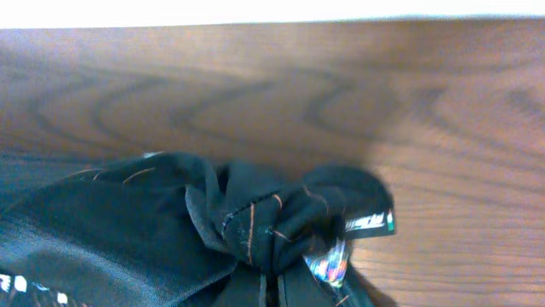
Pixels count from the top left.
does pixel column 341, row 290 sit further than 0.4 m away from the lens
[A] Yes [B] No
Answer:
B
Tell me if pixel column 299, row 66 is nearer to the camera than 0.4 m.
[A] Yes [B] No
Answer:
A
Where along the depth axis is pixel column 256, row 121, counting from the camera?
[A] 1.138 m [B] 0.266 m [C] 0.550 m [D] 2.355 m
Answer:
B
Say whether pixel column 166, row 35 is located less than 0.12 m from the camera that shot this.
[A] No [B] Yes
Answer:
A
Find the depth of pixel column 54, row 170.
[A] 0.205 m [B] 0.136 m [C] 0.310 m [D] 0.468 m
Answer:
C
From the camera, how far is pixel column 274, row 56?
[A] 0.267 m [B] 0.136 m [C] 0.522 m
Answer:
A
Pixel column 299, row 66 is how far from pixel column 274, row 56?
[A] 0.045 m [B] 0.026 m
Answer:
B
